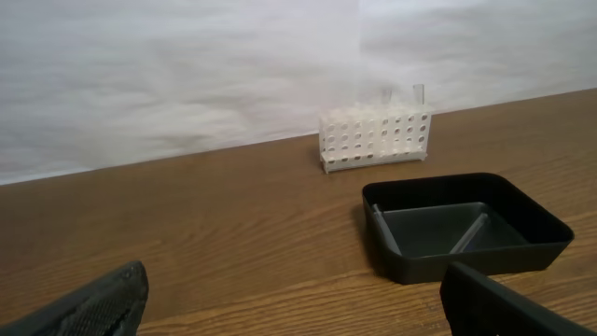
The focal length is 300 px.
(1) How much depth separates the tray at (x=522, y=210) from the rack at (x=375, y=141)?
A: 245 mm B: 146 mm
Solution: B
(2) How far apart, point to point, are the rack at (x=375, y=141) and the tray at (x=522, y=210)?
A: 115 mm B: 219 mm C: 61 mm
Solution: B
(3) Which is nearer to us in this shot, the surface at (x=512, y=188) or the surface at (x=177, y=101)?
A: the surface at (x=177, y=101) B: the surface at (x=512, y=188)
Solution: B
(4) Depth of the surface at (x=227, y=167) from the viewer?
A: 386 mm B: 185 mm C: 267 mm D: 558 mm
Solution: D
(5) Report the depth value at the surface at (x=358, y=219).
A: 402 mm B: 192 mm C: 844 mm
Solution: A
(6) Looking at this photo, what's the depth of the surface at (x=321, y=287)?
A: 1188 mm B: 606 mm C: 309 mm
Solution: C
